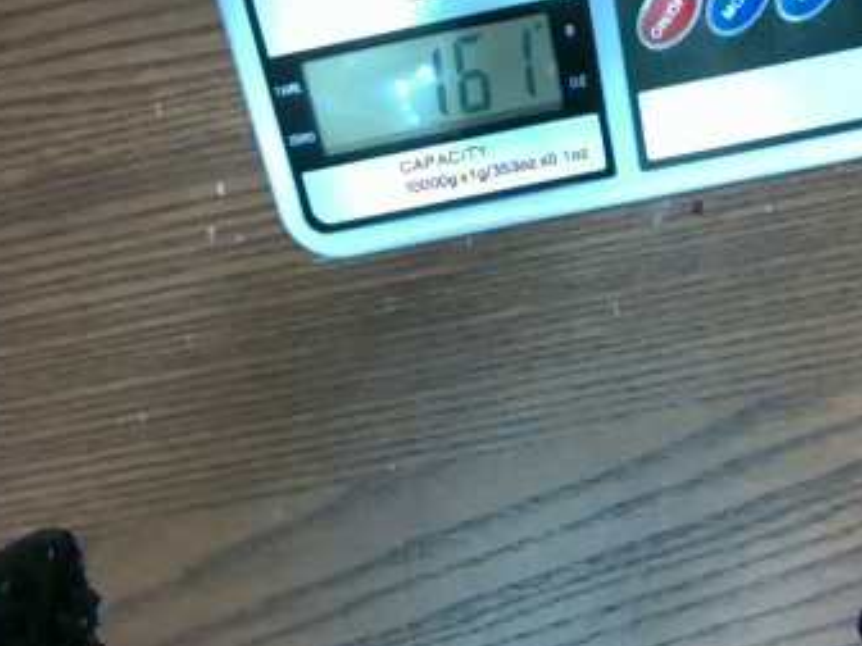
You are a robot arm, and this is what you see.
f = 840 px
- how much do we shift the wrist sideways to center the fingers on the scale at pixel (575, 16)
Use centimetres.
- 1.6 cm right
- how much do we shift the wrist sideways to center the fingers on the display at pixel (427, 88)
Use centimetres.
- 1.5 cm left
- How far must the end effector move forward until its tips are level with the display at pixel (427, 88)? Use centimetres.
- 10.4 cm
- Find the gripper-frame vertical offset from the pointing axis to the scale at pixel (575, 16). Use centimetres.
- 4.7 cm up
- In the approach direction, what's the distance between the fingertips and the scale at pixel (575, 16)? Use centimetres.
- 10.6 cm
